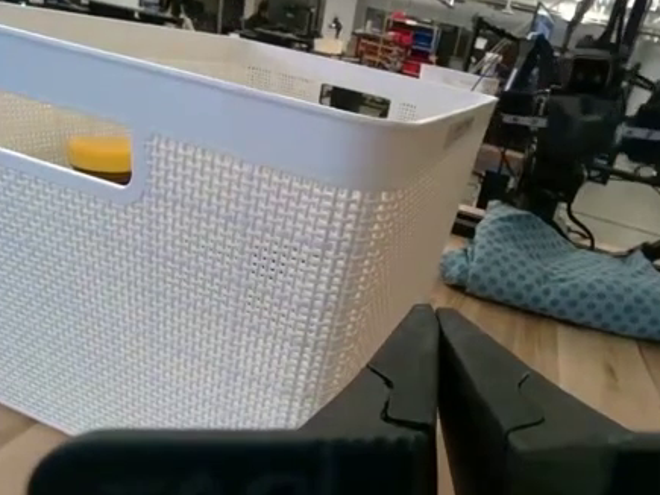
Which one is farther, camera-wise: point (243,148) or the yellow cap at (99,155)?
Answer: the yellow cap at (99,155)
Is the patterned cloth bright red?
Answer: No, it is not.
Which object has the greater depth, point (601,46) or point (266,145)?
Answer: point (601,46)
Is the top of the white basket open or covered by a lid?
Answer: The top of the white basket is open.
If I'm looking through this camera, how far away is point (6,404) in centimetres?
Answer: about 31.4 centimeters
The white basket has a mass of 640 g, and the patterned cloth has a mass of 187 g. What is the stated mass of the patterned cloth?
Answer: 187 g
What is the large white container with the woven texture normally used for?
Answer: Storing or carrying items
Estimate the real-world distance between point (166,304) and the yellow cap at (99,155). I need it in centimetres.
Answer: about 17.6 centimeters
